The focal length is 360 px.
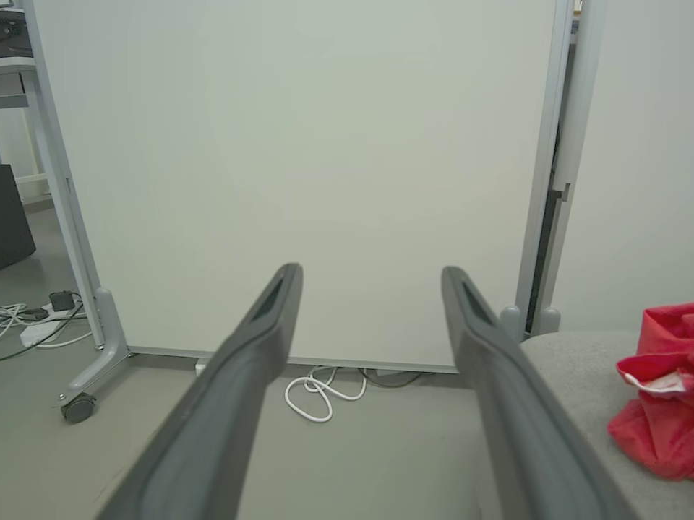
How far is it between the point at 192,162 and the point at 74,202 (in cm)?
31.5

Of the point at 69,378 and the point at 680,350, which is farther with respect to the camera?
the point at 69,378

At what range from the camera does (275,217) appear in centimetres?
73.9

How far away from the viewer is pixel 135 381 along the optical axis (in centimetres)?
92.6

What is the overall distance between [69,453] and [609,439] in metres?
0.934

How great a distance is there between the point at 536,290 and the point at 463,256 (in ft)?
0.601

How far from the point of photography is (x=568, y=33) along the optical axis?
530mm

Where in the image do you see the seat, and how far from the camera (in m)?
[576, 375], 0.364 m

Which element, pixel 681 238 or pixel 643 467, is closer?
pixel 643 467

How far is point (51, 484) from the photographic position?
657 millimetres

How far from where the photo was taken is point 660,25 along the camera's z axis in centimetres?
49.5

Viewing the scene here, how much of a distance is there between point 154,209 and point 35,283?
4.125 ft

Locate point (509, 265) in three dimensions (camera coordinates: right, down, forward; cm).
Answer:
(32.6, 1.2, 68.9)

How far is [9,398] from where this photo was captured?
882 mm

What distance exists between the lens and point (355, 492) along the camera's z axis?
0.616 meters

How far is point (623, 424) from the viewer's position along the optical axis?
0.265 m

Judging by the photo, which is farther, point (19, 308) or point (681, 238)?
point (19, 308)

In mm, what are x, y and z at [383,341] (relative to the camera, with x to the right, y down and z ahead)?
(82, 187, 804)
